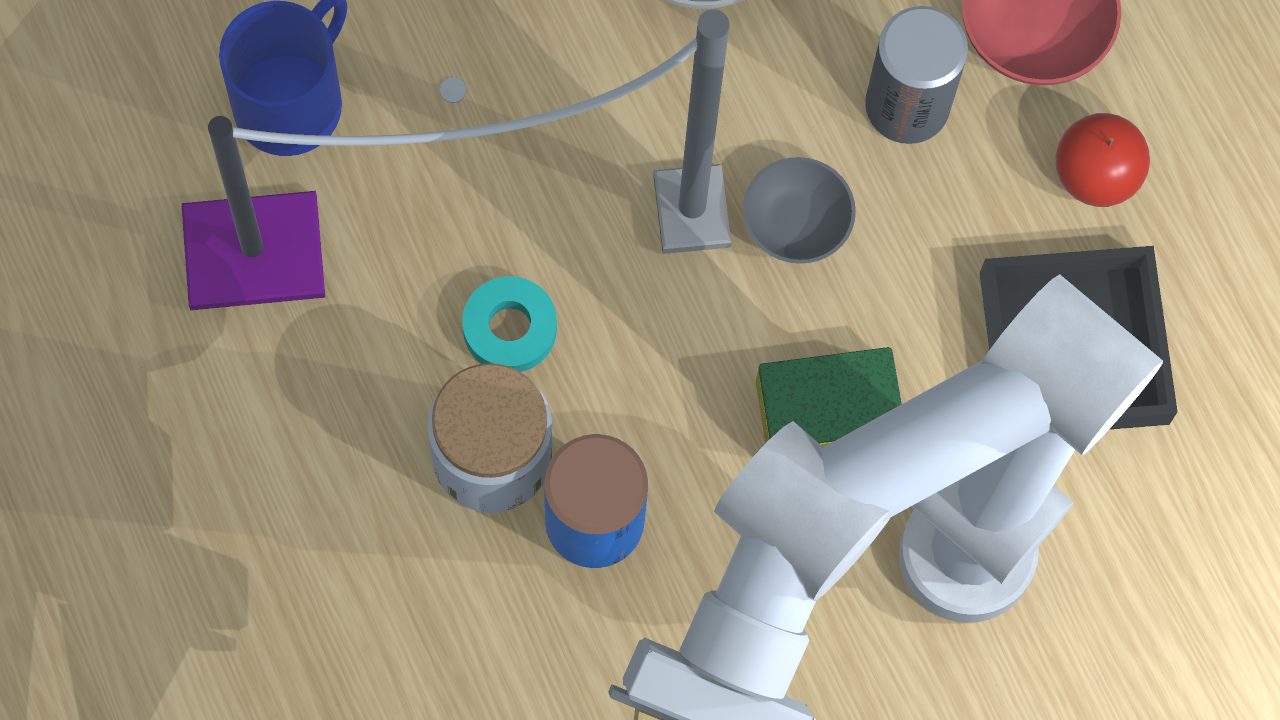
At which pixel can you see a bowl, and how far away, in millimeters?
[799,210], 2504 millimeters

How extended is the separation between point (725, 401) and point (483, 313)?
19.4 cm

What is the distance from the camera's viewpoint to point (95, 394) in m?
2.451

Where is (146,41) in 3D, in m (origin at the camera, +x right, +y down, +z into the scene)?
(-0.383, -0.247, 2.536)

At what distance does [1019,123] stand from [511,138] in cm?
39.4

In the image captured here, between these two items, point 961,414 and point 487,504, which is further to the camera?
point 487,504

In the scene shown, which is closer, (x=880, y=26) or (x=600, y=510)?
(x=600, y=510)

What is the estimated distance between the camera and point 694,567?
7.947ft

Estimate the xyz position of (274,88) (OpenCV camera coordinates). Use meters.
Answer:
(-0.282, -0.210, 2.523)

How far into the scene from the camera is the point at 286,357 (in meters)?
2.463

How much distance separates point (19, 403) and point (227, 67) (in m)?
0.296

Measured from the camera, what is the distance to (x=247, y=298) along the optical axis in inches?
96.90

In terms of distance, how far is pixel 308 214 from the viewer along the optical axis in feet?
8.141

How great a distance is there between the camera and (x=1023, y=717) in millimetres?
2395

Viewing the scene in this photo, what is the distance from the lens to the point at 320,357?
2.463 metres

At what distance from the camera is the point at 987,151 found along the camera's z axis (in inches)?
99.45

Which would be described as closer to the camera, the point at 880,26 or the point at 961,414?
the point at 961,414

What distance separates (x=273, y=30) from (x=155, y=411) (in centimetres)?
30.3
